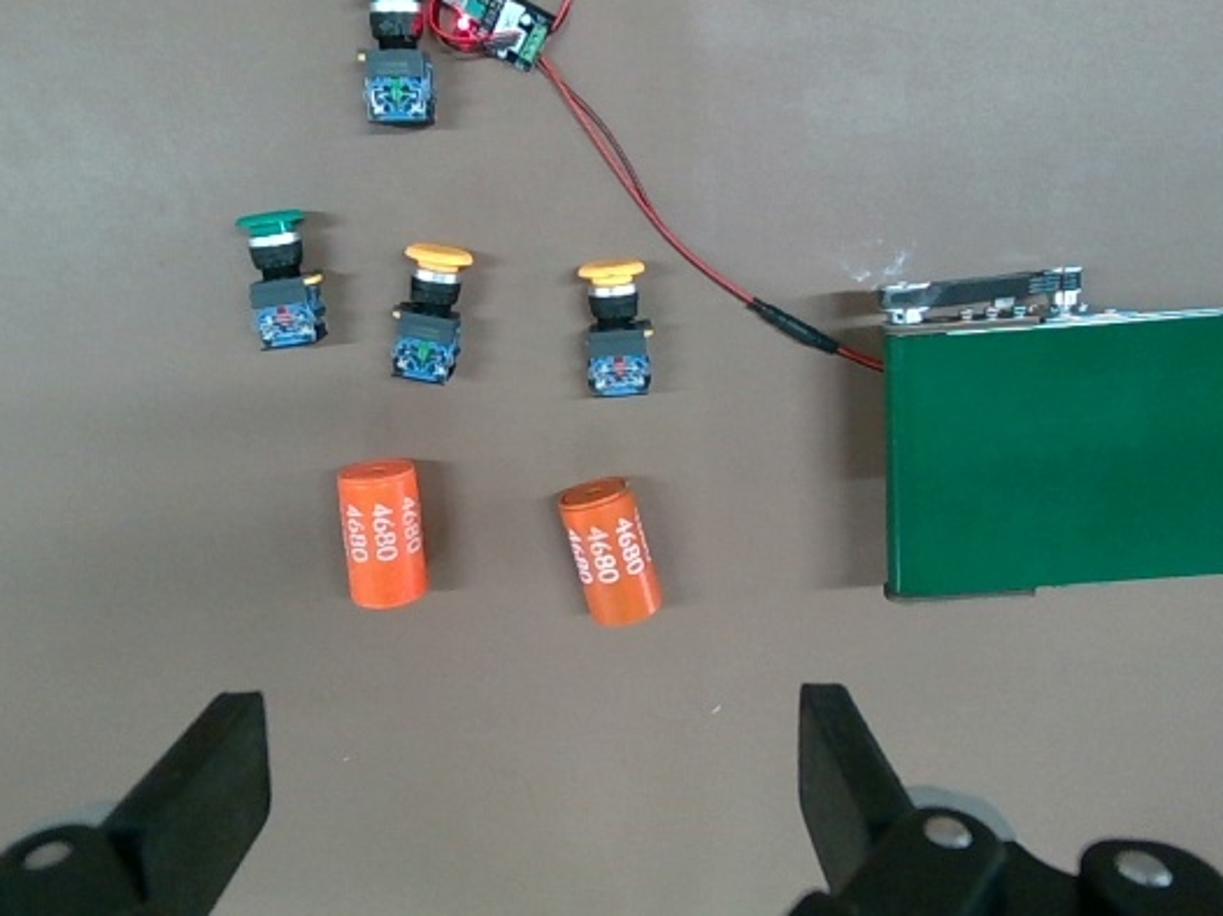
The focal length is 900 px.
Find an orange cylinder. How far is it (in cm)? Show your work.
Position in the image: (382, 535)
Edge pixels: (346, 538), (422, 531)
Size in pixels = sqrt((422 - 346)^2 + (538 - 531)^2) = 76 px
True size ≈ 4.4 cm
Distance from the camera = focal length * true size / size in pixels = 900 * 4.4 / 76 = 52.1 cm
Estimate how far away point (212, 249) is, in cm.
54.3
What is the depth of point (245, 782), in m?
0.141
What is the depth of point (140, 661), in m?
0.587
